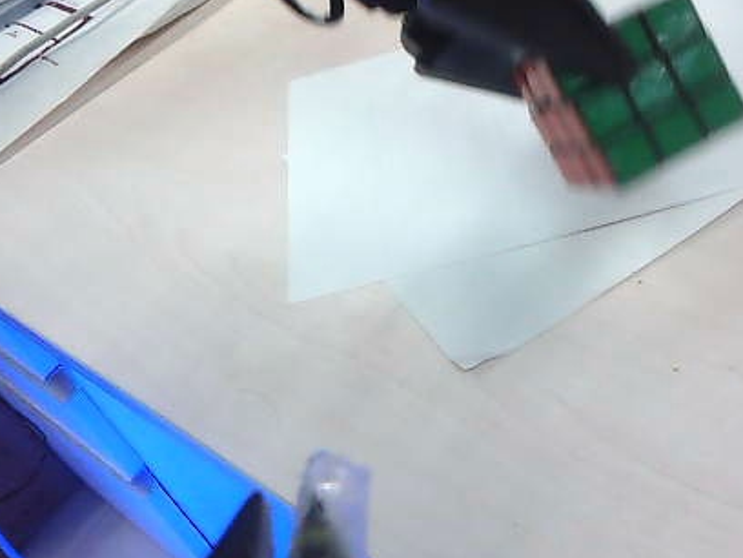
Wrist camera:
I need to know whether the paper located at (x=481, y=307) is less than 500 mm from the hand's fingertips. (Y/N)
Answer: Y.
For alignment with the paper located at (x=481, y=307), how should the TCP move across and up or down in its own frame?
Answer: 60 mm right, 168 mm down.
